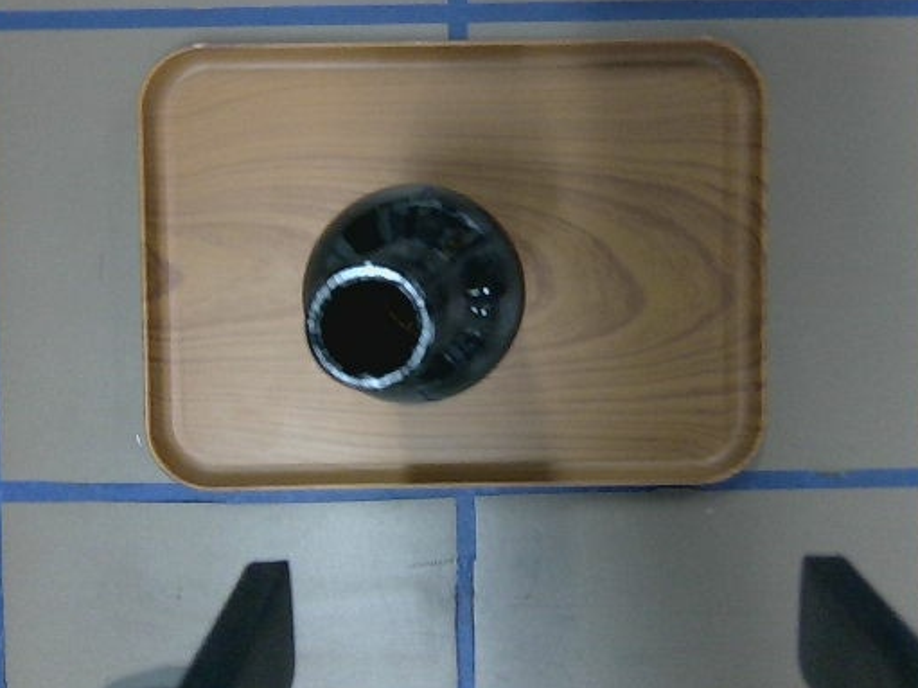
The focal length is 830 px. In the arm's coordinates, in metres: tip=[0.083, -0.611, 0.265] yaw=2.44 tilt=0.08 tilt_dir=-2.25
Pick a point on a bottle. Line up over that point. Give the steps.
Bottle: pixel (412, 281)
Where the gripper would land: (501, 378)
Error right in the picture: about -0.029 m
Error up in the picture: about 0.055 m
Picture right, in the arm's axes = (cos(yaw), sin(yaw)) = (cos(2.44), sin(2.44)) = (-0.764, 0.645)
Picture up, in the arm's axes = (-sin(yaw), cos(yaw)) = (-0.645, -0.764)
Move = error right * picture right + error up * picture up = -0.029 * (-0.764, 0.645) + 0.055 * (-0.645, -0.764) = (-0.013, -0.061) m
New position = tip + move = (0.083, -0.611) + (-0.013, -0.061) = (0.070, -0.672) m
Distance to move = sqrt((-0.013)^2 + (-0.061)^2) = 0.062 m
Lined up before the move (within 0.02 m)? 0.062 >= 0.02, so no
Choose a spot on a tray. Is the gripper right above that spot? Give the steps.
Tray: pixel (611, 155)
Where the gripper would land: (501, 378)
Error right in the picture: about 0.057 m
Error up in the picture: about 0.112 m
Picture right, in the arm's axes = (cos(yaw), sin(yaw)) = (cos(2.44), sin(2.44)) = (-0.764, 0.645)
Picture up, in the arm's axes = (-sin(yaw), cos(yaw)) = (-0.645, -0.764)
Move = error right * picture right + error up * picture up = 0.057 * (-0.764, 0.645) + 0.112 * (-0.645, -0.764) = (-0.116, -0.049) m
New position = tip + move = (0.083, -0.611) + (-0.116, -0.049) = (-0.033, -0.660) m
Distance to move = sqrt((-0.116)^2 + (-0.049)^2) = 0.126 m
Lined up (within 0.02 m)? 0.126 >= 0.02, so no
